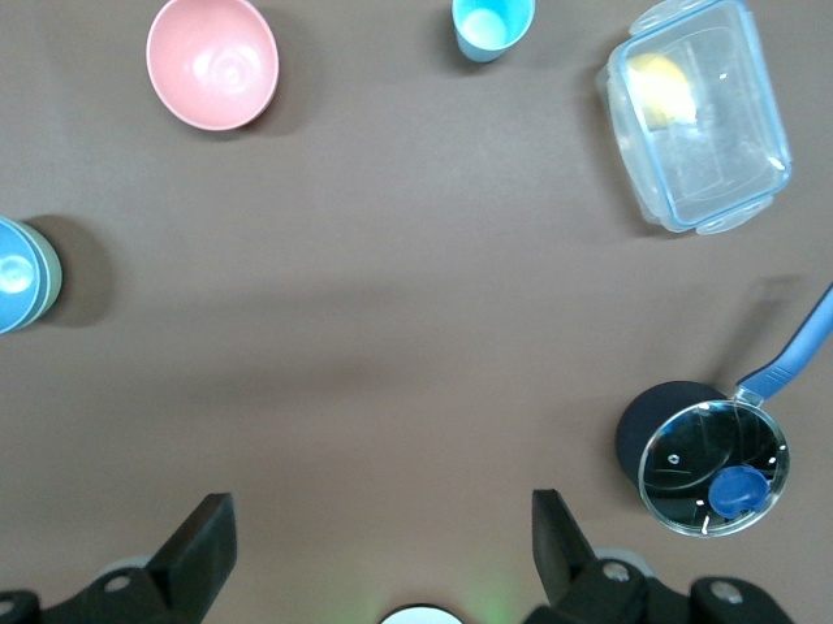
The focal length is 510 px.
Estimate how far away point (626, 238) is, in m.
0.599
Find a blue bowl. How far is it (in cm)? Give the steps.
Position in the image: (20, 290)
Opposite edges: (20, 233), (20, 325)
Span in the image = 325 - 233 = 92 px
Actual span ≈ 10.3 cm
Depth = focal length × actual span / span in the image = 510 × 10.3 / 92 = 57.1 cm
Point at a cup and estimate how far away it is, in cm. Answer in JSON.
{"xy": [492, 26], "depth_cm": 54.7}
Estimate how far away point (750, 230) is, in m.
0.594
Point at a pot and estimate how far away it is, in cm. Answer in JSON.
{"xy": [710, 462], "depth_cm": 56.7}
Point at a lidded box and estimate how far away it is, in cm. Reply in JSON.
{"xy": [696, 111], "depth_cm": 53.2}
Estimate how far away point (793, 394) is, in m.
0.635
